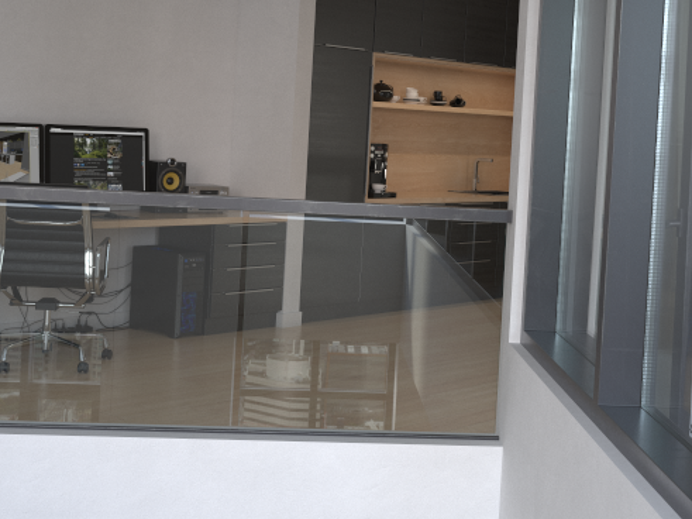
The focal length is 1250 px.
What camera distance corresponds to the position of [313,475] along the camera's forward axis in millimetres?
4822

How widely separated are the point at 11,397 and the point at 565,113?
7.63ft

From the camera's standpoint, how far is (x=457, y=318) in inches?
192

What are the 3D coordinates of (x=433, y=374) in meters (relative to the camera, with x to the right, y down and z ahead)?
(0.34, 0.44, 4.90)

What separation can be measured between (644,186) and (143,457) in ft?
7.47

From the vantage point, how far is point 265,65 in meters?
8.49

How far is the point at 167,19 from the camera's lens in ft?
27.0

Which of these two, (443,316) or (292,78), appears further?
(292,78)

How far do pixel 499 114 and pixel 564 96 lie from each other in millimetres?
5985

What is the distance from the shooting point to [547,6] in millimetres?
4585

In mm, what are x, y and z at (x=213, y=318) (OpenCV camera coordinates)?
(-498, 217, 4849)

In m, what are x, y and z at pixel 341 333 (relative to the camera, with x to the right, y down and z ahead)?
(-0.01, 0.28, 4.87)

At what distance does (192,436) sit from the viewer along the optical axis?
4.83 m

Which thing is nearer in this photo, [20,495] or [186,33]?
[20,495]

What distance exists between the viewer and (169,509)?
4.82 meters

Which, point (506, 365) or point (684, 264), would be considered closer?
point (684, 264)

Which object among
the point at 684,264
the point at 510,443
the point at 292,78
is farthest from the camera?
the point at 292,78

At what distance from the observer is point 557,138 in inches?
183

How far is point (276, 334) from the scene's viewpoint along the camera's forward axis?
4.86 meters

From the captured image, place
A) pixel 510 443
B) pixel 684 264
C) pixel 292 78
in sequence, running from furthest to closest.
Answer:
pixel 292 78
pixel 510 443
pixel 684 264

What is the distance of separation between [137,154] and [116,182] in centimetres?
23

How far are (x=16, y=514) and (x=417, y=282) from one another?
1.70 m

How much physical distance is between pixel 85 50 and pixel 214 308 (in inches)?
138
